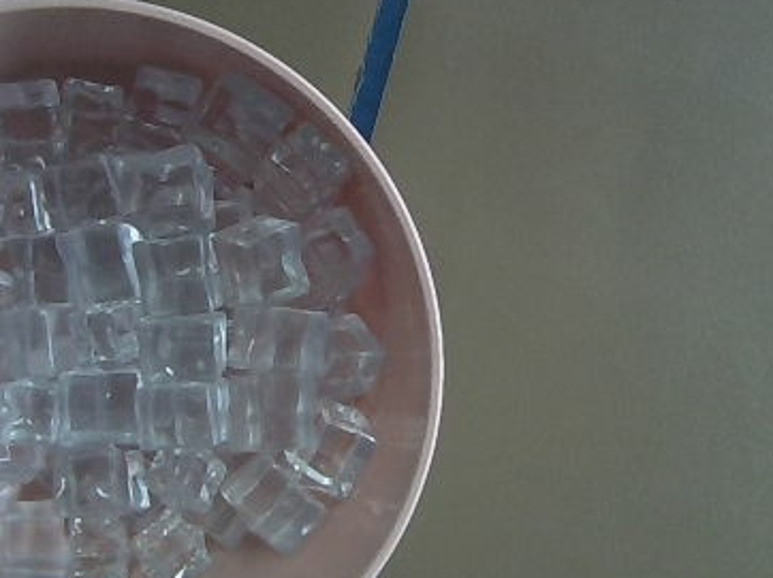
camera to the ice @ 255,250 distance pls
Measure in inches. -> 11.9 in
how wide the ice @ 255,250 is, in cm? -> 2.5 cm
